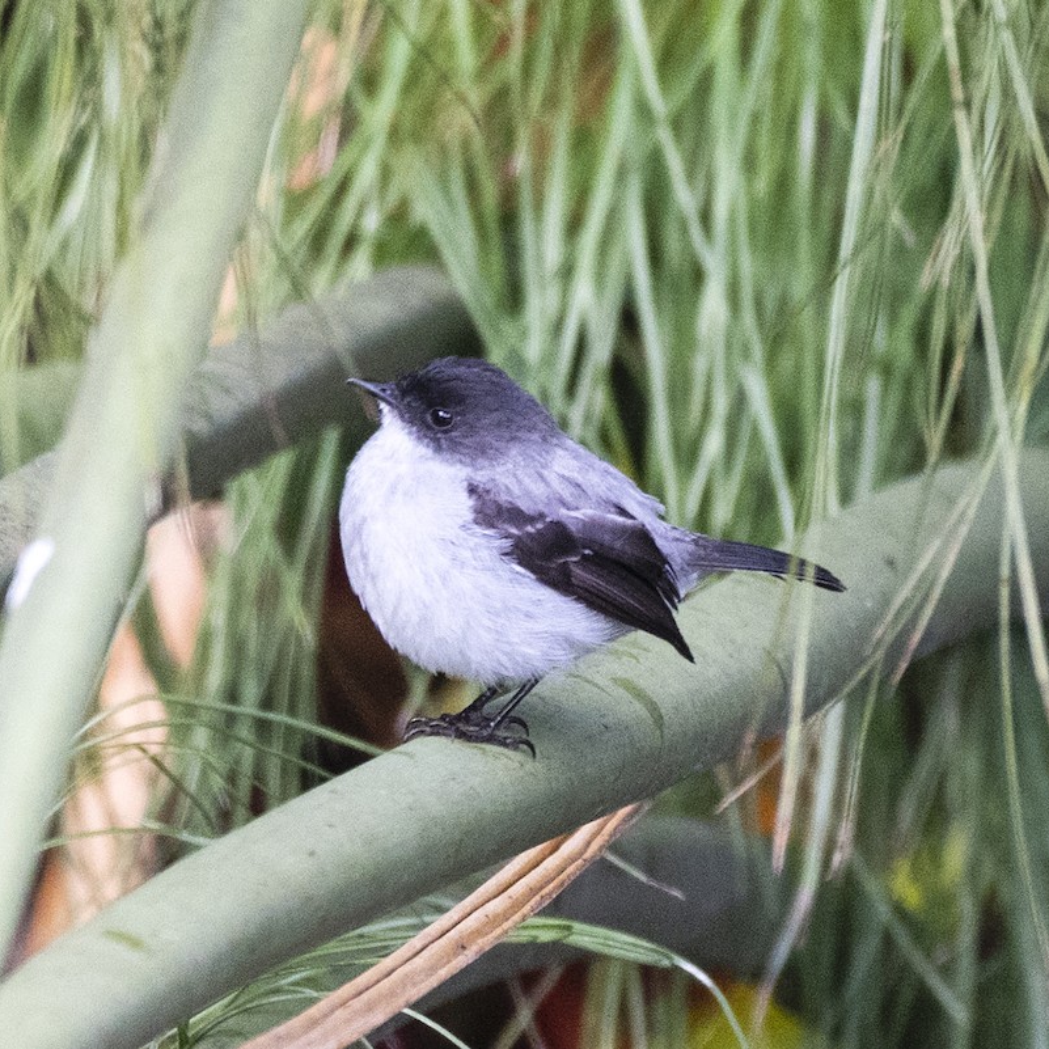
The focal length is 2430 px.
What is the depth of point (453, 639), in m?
0.405
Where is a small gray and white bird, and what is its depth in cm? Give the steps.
Pixel: (510, 541)
Endpoints: (350, 470), (840, 588)
Size in the image = √((840 - 350)² + (588 - 470)²) = 504 px
Actual size ≈ 8.6 cm
Depth = focal length · actual size / size in the image = 2430 · 8.6 / 504 = 41.5 cm
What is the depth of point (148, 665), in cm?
51.6
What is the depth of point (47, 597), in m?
0.252
